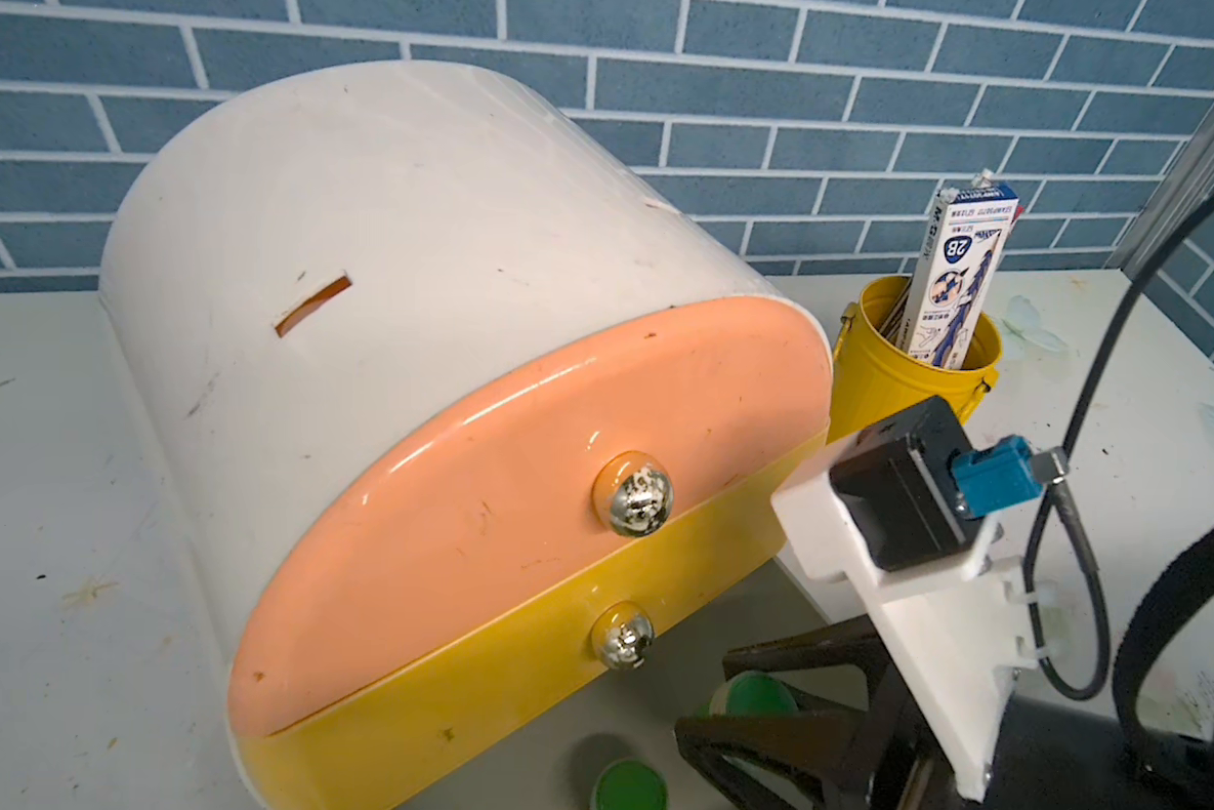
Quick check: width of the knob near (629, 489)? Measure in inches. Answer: 0.9 inches.
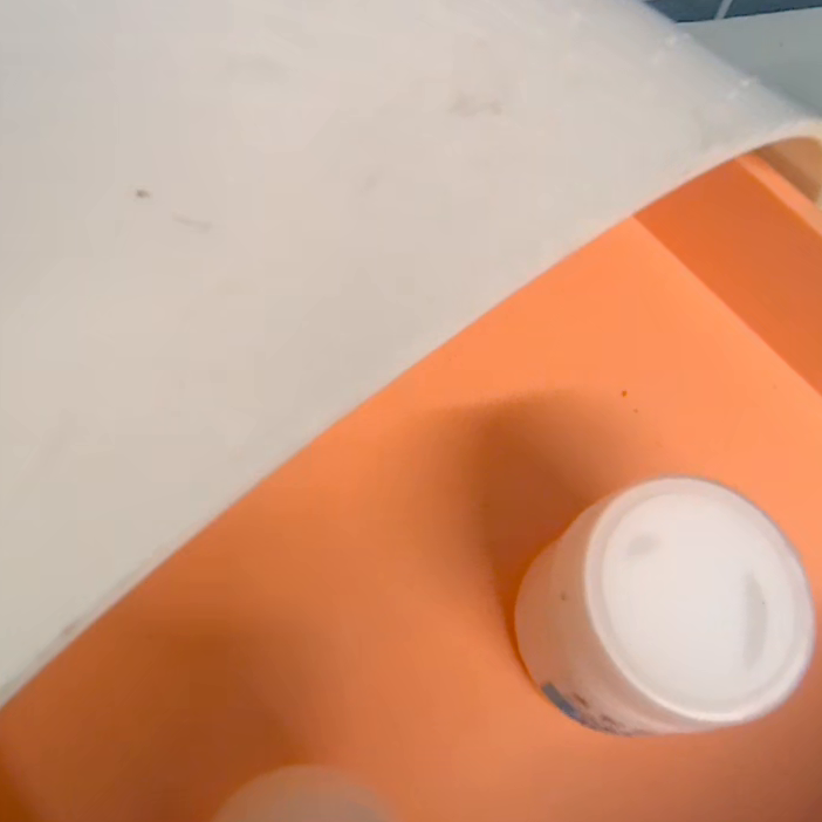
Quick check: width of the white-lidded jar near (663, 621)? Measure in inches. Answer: 1.7 inches.
